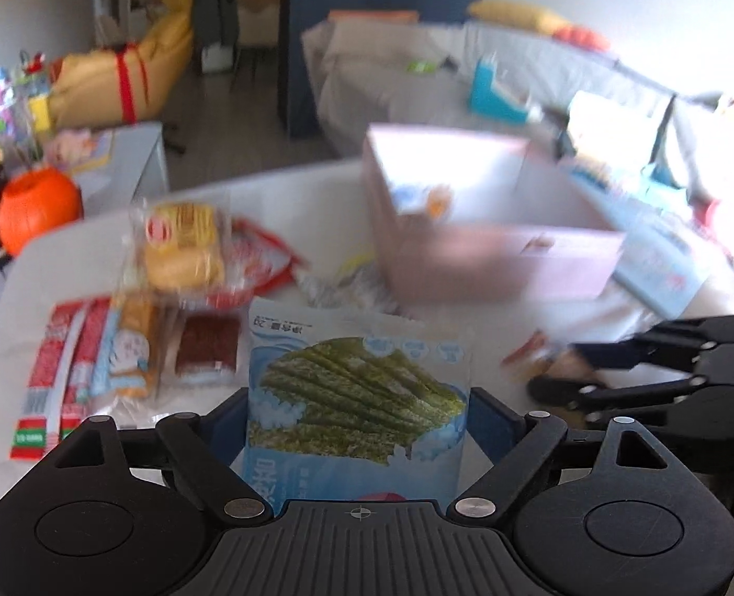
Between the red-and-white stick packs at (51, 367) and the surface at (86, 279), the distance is 4.2 inches.
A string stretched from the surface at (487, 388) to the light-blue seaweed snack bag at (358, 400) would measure 5.5 inches.
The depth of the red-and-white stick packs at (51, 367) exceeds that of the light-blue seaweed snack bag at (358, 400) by 2.8 inches.
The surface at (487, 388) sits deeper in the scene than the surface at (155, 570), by 7.7 inches.
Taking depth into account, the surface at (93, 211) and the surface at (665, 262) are 39.3 inches apart.
